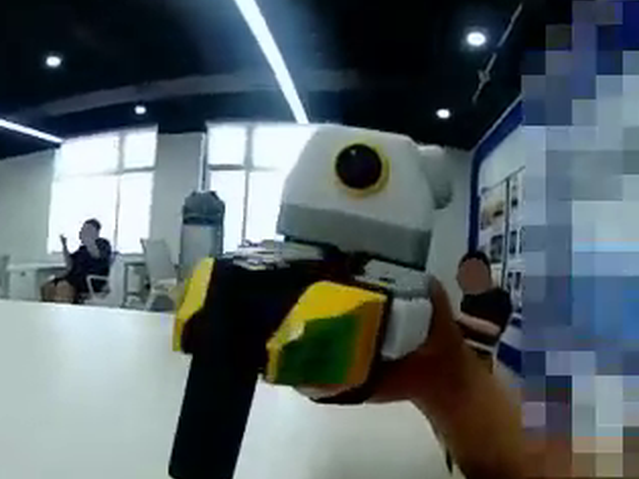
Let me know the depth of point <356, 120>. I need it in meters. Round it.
4.72 meters
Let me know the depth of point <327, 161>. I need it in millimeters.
209 millimeters
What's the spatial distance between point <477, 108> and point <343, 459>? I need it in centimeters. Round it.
429 centimeters
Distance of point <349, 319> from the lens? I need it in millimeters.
108 millimeters
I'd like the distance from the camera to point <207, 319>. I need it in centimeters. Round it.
9 centimeters
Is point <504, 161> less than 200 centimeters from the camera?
No
